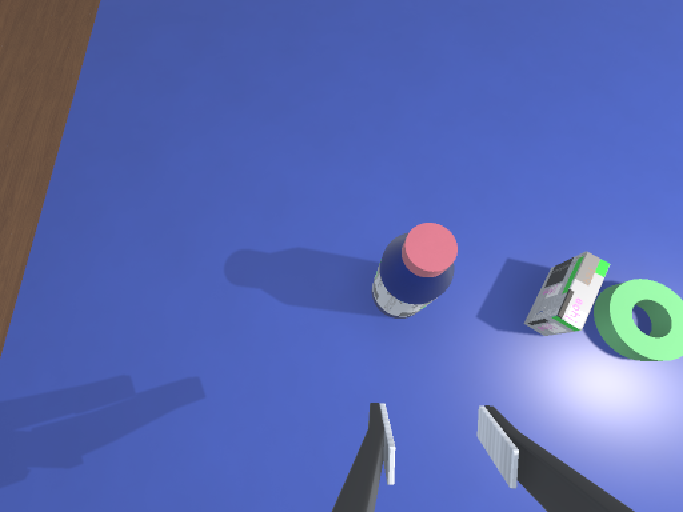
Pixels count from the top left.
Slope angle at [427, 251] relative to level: 0°
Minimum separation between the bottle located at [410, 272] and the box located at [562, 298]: 0.089 m
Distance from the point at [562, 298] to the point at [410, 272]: 0.143 m
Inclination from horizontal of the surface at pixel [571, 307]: 1°
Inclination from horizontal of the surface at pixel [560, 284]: 90°
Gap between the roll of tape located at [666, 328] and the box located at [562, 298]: 0.026 m
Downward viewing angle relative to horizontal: 71°
